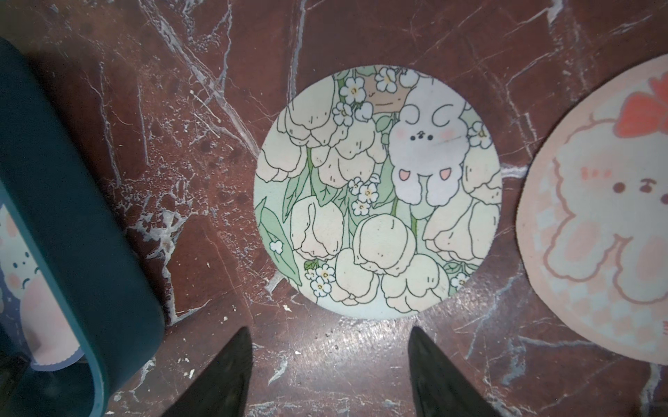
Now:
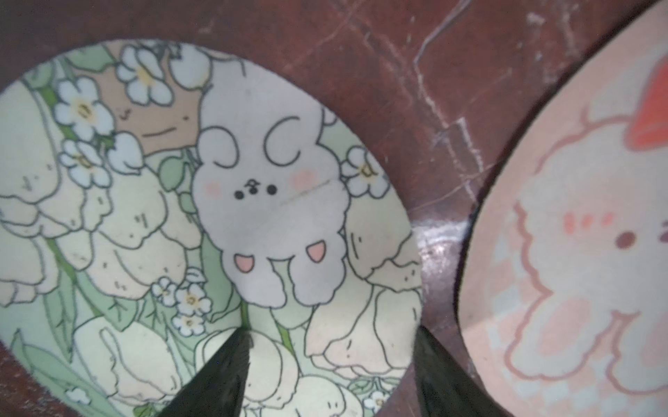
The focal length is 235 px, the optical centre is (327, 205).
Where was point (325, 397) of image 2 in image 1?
[427, 272]
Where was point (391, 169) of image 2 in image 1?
[492, 134]
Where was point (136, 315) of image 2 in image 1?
[334, 197]
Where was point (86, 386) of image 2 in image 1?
[284, 240]
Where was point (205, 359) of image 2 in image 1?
[361, 232]
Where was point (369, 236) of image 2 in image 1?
[476, 168]
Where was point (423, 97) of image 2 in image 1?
[508, 101]
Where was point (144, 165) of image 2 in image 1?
[371, 118]
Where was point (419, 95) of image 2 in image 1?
[506, 100]
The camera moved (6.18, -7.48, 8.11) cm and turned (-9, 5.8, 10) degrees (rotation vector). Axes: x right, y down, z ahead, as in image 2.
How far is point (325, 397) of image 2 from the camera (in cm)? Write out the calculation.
In image 1: (427, 272)
Lens distortion: small, but non-square pixels can throw off triangulation
Estimated depth ~ 10.5 cm
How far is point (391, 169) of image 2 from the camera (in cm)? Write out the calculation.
In image 1: (492, 134)
Lens distortion: small
Without the rotation = (492, 134) rotated by (9, -5.8, -10) degrees = (451, 71)
Parallax in y = 71 - 169 = -98 px
Pixels from centre = 71 - 205 = -134 px
Depth = (focal length * move down - pixels from centre * move ahead) / parallax = (235 * (-7.48) - (-134) * 8.11) / (-98) = (-1757.8 - (-1086.74)) / (-98) = -671.06 / (-98) = 6.8 cm
